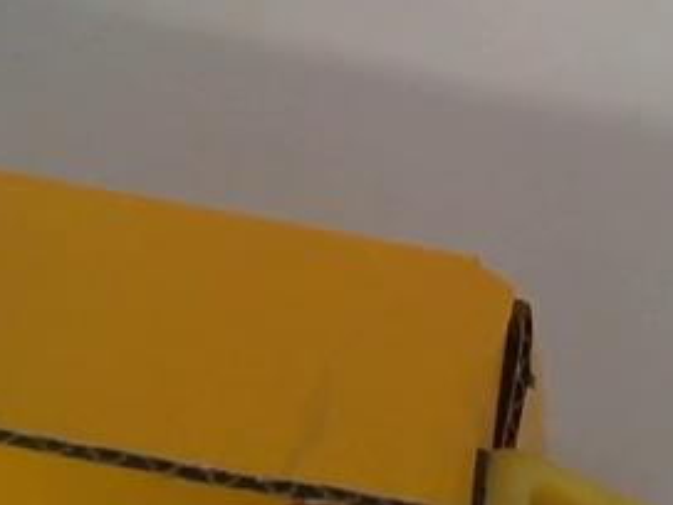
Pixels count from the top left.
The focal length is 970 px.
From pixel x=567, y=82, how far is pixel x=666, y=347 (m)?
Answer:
0.066 m
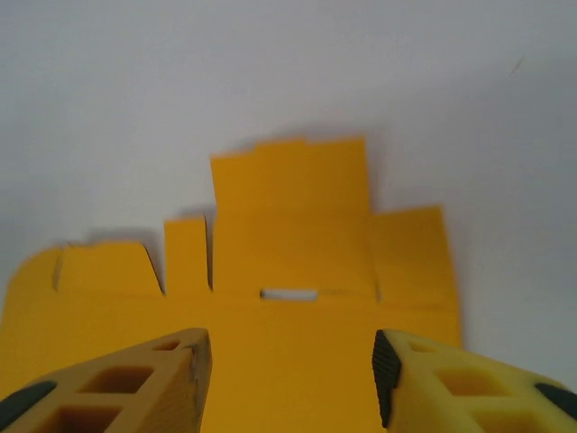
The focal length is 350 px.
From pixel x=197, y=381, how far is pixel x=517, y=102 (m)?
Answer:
0.192 m
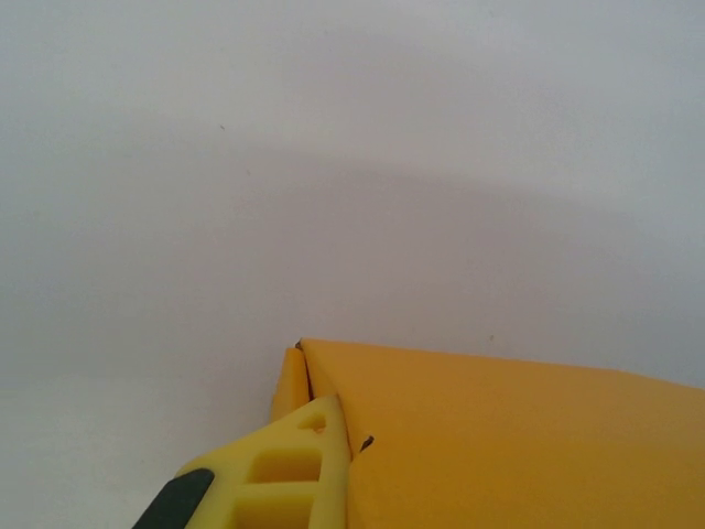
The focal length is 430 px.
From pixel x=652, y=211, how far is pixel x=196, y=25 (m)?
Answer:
0.281 m
